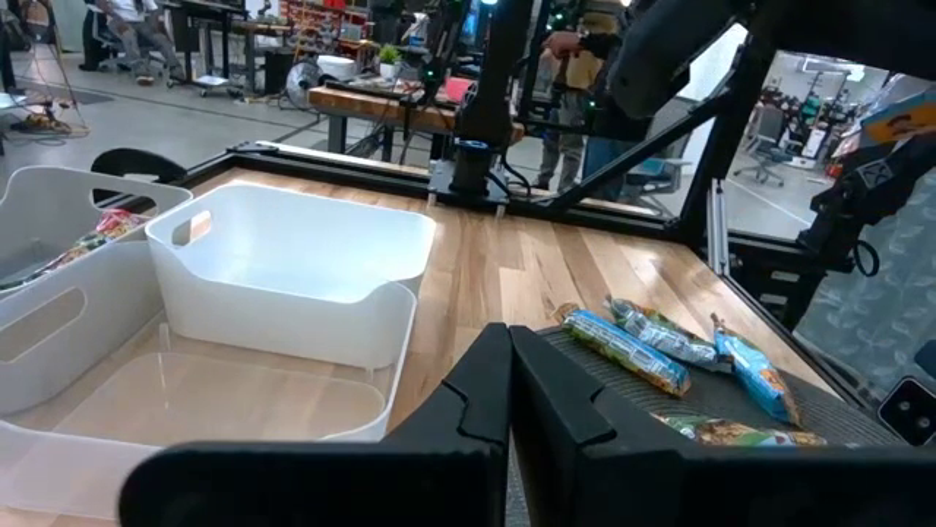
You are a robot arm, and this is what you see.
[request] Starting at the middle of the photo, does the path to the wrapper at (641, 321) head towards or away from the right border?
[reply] towards
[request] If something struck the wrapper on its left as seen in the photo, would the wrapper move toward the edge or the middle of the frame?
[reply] the edge
